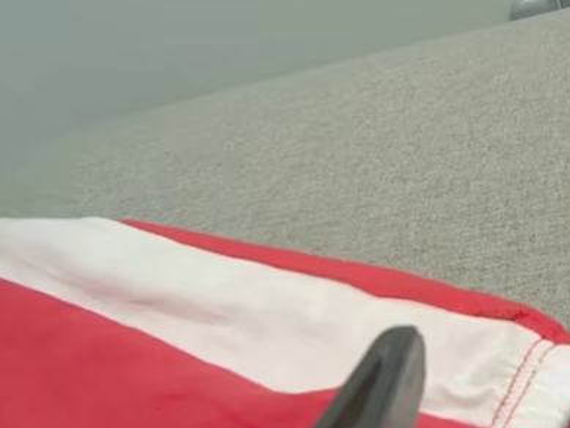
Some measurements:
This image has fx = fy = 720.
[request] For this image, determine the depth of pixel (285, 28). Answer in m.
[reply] Approx. 0.721 m.
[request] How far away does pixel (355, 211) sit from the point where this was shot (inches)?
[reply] Approx. 10.5 in.
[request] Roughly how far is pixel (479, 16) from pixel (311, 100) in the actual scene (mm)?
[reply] Approx. 355 mm.
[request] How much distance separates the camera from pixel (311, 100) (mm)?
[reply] Approx. 363 mm.
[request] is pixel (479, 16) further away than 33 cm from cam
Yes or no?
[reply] Yes.
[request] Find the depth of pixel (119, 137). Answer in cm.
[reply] Approx. 42.8 cm.
